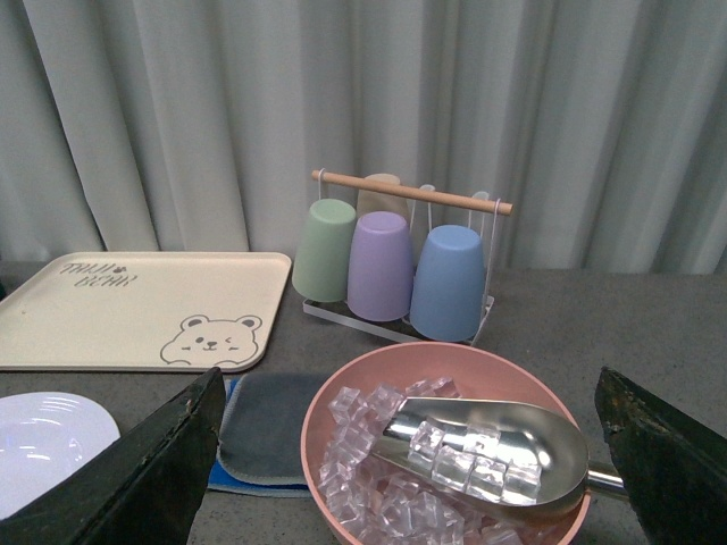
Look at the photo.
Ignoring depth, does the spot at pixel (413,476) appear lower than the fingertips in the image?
Yes.
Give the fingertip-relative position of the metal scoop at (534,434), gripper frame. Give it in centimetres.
That's 11.1 centimeters right, 18.3 centimeters down and 14.3 centimeters forward.
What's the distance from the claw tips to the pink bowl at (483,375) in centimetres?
It measures 31.8 centimeters.
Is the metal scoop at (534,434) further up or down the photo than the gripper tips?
In the photo, the metal scoop at (534,434) appears further down.
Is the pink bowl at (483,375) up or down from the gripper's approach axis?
For pointing at the pink bowl at (483,375), the required vertical shift in the end effector's frame is down.
